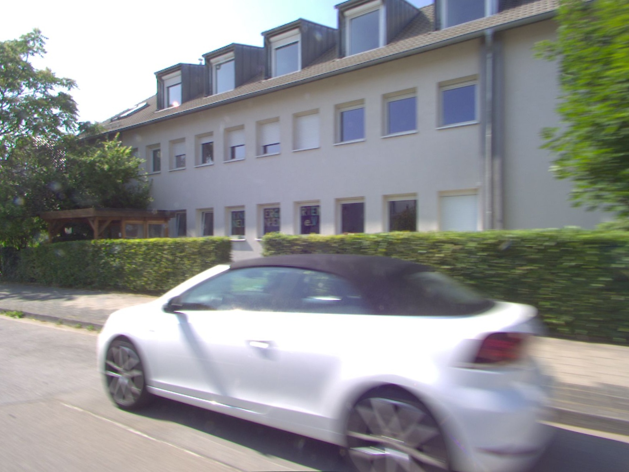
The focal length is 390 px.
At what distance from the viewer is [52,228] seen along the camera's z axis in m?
13.9

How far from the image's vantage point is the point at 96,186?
14501mm

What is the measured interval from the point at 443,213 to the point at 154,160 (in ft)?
44.2

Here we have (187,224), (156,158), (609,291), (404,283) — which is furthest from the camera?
(156,158)

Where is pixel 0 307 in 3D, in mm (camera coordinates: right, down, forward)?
(-7558, 1656, 8867)

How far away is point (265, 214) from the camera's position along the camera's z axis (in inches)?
590

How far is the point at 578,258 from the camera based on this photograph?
5488 mm

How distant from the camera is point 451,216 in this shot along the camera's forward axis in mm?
11411

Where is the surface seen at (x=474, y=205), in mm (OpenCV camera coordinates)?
(4466, -807, 11117)

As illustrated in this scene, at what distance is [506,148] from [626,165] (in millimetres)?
4651

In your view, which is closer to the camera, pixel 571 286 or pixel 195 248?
pixel 571 286

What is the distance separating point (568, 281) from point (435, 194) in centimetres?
611

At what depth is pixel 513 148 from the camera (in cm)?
1040

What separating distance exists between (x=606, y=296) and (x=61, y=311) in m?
9.83

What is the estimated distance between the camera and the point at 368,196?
12379mm

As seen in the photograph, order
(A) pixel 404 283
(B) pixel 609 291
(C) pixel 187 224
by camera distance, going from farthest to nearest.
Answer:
(C) pixel 187 224 → (B) pixel 609 291 → (A) pixel 404 283

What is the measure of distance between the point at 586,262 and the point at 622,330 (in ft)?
3.12

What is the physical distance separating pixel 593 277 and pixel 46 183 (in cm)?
1739

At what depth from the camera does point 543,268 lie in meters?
5.66

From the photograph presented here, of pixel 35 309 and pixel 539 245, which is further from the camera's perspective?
pixel 35 309

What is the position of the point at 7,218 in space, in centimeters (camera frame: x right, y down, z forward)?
(-1089, -59, 1312)

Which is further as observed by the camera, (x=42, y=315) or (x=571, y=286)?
(x=42, y=315)

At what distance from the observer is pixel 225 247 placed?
908 centimetres
